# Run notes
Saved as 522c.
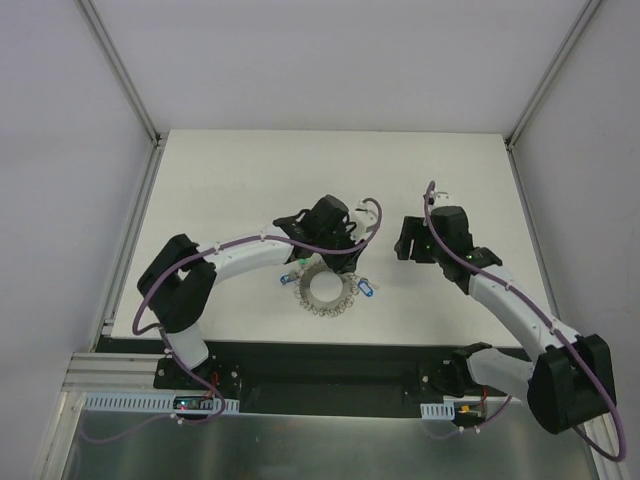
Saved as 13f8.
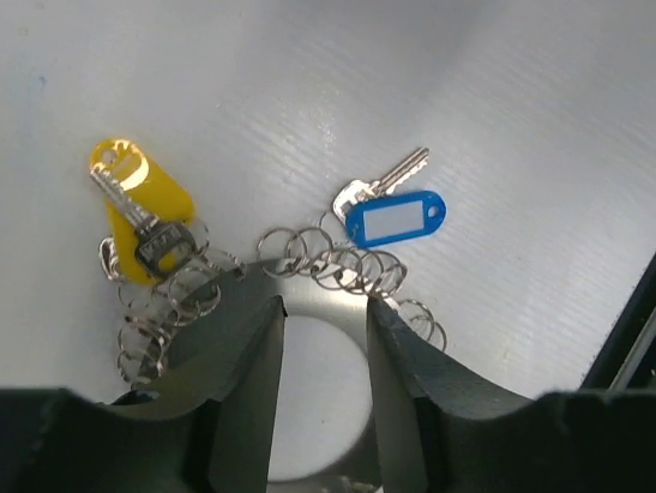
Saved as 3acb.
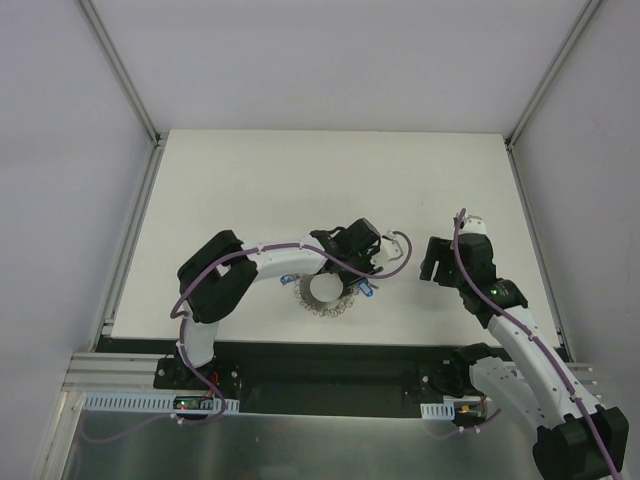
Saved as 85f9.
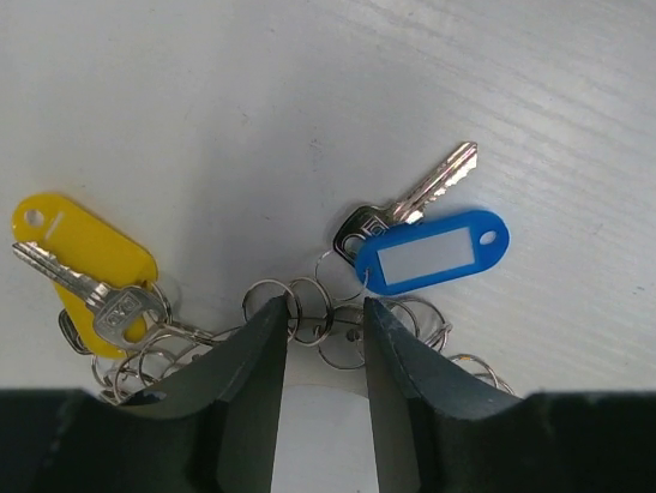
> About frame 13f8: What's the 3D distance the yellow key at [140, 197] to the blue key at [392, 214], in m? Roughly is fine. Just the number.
0.11
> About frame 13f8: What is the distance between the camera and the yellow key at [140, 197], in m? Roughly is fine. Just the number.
0.20
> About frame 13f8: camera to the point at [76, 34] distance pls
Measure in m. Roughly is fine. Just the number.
0.19
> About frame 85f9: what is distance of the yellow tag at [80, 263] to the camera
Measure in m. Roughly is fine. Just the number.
0.15
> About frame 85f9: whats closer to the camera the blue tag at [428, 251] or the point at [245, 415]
point at [245, 415]
